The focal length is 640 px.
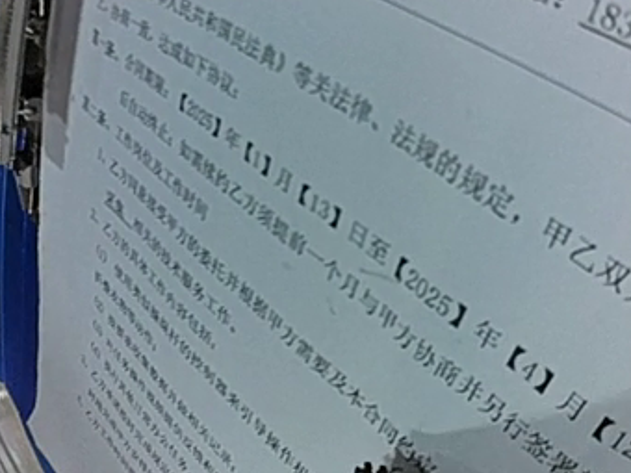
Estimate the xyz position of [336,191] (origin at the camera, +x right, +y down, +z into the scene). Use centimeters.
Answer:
(0.3, -0.7, 9.9)

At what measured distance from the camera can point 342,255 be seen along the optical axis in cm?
10.1

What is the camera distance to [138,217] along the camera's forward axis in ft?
0.48

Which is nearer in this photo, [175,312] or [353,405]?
[353,405]

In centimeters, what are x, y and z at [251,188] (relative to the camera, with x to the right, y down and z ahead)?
(-1.1, -0.9, 11.3)

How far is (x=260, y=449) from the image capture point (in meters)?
0.13

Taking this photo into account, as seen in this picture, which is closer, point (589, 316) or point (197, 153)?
point (589, 316)

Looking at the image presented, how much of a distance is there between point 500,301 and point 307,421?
1.95 inches

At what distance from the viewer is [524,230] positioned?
77 millimetres

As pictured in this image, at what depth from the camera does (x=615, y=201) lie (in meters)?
0.07

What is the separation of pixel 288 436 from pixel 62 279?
10.6 cm

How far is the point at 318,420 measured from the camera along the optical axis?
0.11 metres

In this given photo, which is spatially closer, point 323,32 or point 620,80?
point 620,80

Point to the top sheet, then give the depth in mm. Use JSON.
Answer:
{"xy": [511, 106], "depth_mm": 75}

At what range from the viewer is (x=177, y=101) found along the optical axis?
124 millimetres

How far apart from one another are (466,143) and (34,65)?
0.422ft

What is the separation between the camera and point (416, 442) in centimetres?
9.6

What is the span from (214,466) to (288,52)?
9.8 centimetres
